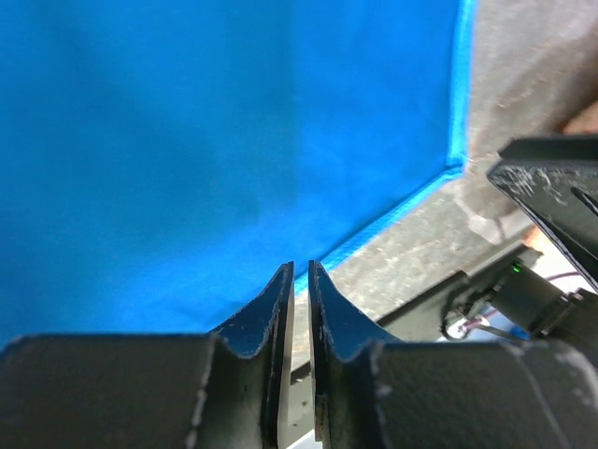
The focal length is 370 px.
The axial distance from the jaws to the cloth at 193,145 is 22 mm.
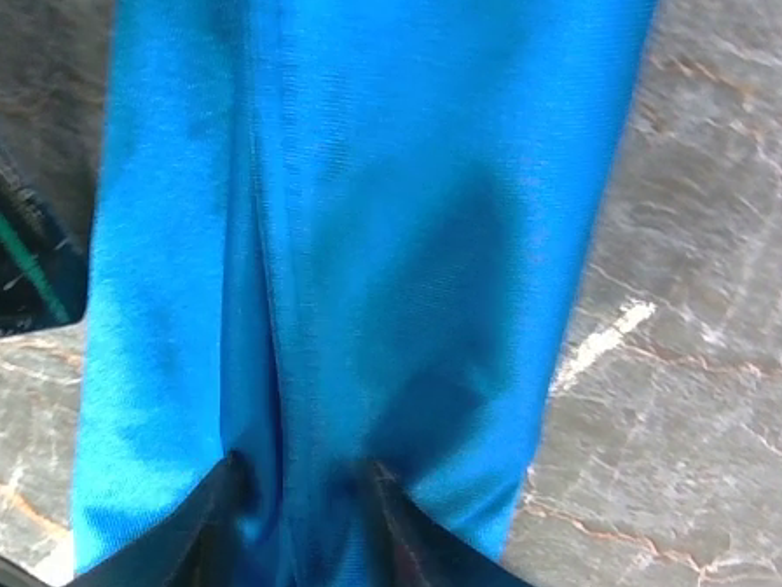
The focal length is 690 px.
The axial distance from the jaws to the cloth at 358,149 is 29 mm.
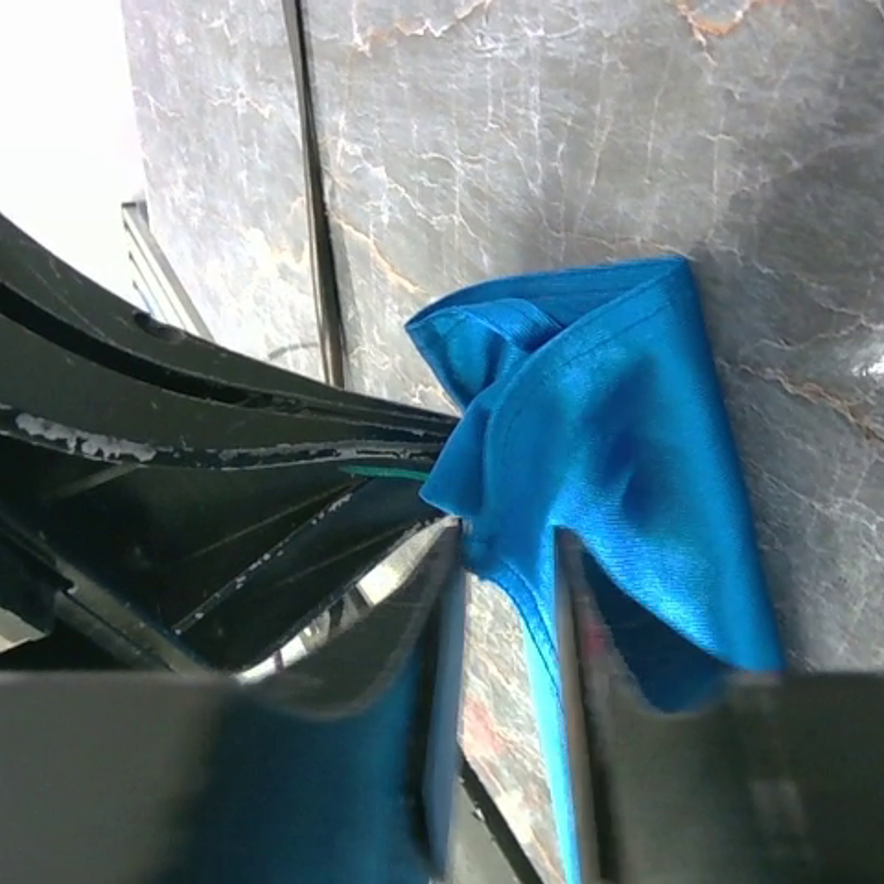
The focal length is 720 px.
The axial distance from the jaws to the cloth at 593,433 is 16 mm.
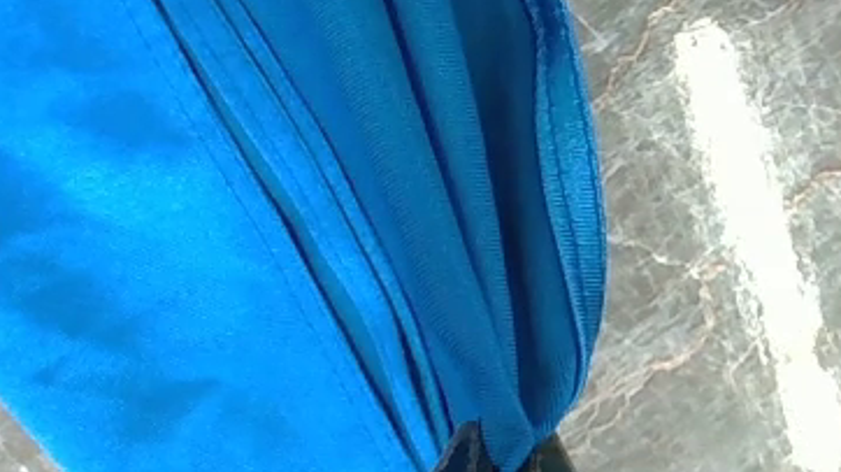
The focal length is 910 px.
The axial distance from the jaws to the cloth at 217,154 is 63 mm.
